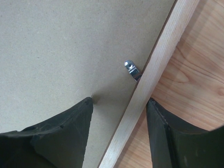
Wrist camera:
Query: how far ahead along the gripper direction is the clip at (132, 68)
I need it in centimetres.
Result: around 1.8cm
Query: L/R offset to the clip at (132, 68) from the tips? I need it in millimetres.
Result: right: 14mm
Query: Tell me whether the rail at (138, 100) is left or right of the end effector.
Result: right
